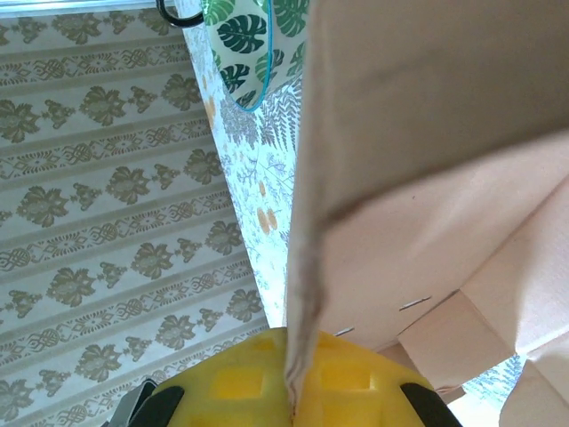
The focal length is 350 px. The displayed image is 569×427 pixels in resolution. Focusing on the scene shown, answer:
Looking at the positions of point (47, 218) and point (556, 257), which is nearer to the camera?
point (556, 257)

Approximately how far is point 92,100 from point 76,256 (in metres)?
0.268

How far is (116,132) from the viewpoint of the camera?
0.602 meters

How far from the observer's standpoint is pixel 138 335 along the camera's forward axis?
0.617 metres

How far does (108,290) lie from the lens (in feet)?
1.964

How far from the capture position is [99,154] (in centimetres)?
59.2

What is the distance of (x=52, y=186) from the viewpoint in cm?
56.7

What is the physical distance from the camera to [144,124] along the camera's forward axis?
24.33 inches

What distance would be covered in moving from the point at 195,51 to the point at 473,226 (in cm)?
52.2

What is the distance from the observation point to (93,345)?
1.940 feet

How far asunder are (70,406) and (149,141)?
1.544 feet

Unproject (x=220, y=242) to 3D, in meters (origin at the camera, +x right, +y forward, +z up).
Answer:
(-0.127, 0.668, -0.056)

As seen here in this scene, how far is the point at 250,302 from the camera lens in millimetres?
689

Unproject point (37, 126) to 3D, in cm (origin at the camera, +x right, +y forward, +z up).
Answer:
(-40.6, 55.9, 14.1)

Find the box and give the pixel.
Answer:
[428, 133]

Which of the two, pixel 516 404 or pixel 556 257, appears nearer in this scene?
pixel 556 257

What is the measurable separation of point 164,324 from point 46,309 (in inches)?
7.51

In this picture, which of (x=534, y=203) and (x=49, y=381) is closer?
(x=534, y=203)
